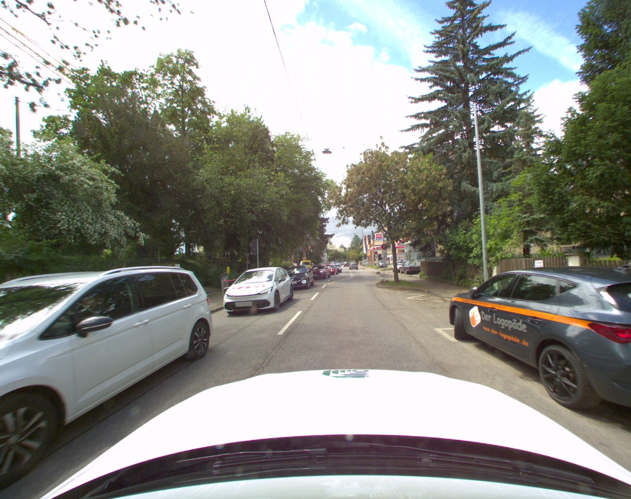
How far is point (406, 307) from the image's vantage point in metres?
9.11

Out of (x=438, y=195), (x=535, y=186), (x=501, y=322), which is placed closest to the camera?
(x=501, y=322)

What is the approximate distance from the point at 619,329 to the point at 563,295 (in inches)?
25.3

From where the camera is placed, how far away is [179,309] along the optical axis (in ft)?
15.2

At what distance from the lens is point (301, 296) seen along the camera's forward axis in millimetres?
13529

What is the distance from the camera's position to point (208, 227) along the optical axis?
18670 mm

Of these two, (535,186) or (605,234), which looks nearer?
(605,234)

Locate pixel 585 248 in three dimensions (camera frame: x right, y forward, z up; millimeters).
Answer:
(7027, 6757, 34)

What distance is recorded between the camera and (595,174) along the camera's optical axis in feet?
18.2

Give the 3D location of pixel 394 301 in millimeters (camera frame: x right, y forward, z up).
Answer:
(3036, 10523, -1953)

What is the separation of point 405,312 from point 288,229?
24952mm

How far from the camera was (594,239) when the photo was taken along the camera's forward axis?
6016 millimetres

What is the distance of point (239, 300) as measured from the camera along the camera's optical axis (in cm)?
962

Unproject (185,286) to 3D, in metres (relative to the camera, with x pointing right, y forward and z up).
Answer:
(-2.19, 5.09, -0.63)

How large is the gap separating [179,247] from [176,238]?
9.07ft

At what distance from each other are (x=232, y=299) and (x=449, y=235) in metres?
10.4

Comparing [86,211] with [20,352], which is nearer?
[20,352]

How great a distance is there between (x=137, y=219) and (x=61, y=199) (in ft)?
16.6

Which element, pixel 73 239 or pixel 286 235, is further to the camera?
pixel 286 235

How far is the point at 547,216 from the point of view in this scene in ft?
22.6

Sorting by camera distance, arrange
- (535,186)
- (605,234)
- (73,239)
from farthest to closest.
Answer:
(73,239), (535,186), (605,234)

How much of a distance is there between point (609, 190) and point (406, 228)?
979cm

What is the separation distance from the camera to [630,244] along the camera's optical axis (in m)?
5.62
